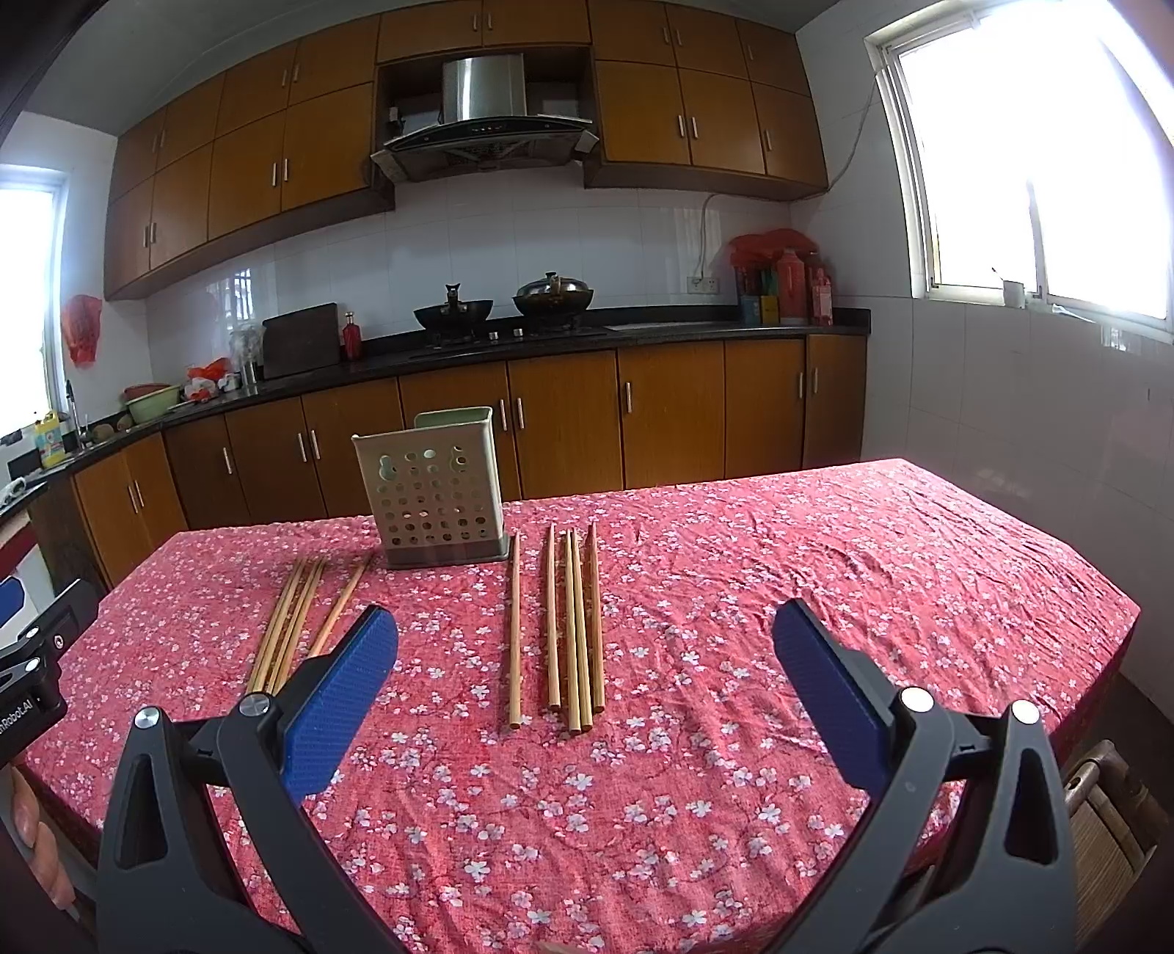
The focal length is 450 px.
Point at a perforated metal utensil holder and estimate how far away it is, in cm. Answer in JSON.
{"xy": [430, 478], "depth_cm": 40.3}
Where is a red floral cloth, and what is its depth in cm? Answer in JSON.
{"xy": [679, 826], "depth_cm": 17.3}
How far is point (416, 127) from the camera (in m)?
1.542
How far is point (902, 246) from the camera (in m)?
1.318
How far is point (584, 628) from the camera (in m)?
0.332
